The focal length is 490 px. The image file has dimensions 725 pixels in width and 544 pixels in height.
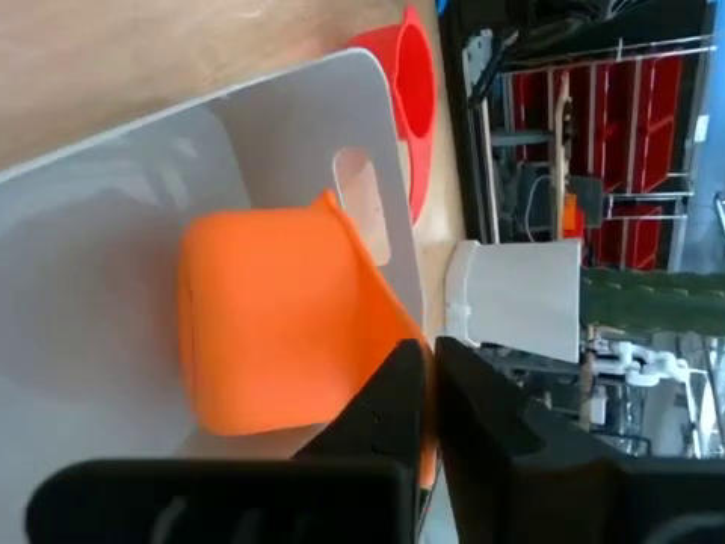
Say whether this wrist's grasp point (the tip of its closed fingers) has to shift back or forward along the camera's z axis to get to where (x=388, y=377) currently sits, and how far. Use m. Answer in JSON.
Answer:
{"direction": "back", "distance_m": 0.025}

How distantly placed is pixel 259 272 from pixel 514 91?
3712mm

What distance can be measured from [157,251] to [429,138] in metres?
0.212

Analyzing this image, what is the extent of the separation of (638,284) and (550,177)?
2.798 metres

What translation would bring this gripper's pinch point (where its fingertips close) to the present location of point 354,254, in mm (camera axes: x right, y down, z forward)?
(-16, -25, 43)

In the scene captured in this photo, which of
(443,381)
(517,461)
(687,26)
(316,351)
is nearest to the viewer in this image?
(517,461)

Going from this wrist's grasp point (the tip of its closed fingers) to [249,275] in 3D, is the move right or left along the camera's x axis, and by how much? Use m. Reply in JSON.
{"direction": "left", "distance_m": 0.046}

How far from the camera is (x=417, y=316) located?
8.94 inches

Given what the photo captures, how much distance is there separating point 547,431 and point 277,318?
0.312 ft

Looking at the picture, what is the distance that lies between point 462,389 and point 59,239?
0.139m

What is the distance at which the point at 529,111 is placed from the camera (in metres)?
3.445

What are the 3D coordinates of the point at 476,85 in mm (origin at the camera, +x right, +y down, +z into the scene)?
(122, -198, 517)

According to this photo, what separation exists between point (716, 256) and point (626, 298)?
14.923 ft

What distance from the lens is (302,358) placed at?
146mm

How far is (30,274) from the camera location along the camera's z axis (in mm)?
149

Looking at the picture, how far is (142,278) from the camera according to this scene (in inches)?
7.25

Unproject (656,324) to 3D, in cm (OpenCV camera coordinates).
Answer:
(29.5, 5.2, 48.0)

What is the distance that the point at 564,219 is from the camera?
317.8 centimetres

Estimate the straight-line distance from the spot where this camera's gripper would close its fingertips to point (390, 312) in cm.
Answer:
2.5

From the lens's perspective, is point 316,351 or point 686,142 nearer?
point 316,351

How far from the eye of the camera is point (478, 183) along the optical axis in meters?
0.575

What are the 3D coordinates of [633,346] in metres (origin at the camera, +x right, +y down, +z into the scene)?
(1.758, 0.485, 3.106)

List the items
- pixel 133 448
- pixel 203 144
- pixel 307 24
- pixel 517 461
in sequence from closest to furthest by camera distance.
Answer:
pixel 517 461 < pixel 133 448 < pixel 203 144 < pixel 307 24

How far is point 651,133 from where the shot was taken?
352.1 cm

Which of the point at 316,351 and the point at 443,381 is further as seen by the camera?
the point at 316,351

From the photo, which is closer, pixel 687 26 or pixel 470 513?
pixel 470 513

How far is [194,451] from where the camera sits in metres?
0.207
